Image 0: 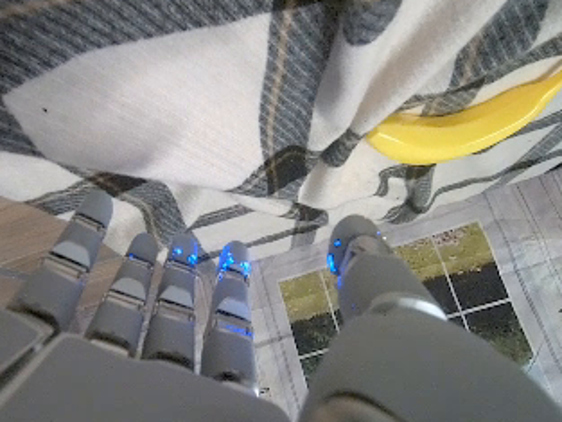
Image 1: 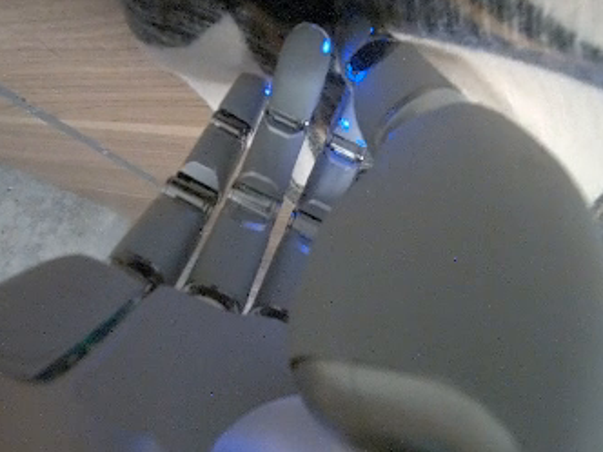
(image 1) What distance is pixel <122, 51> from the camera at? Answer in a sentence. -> I'd say 15.9 centimetres.
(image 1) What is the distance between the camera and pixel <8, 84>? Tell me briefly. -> Close to 20.7 centimetres.
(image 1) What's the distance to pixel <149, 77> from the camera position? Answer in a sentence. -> Pixel <149, 77> sits about 17.2 centimetres away.
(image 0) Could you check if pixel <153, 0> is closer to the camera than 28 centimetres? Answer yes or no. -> Yes.
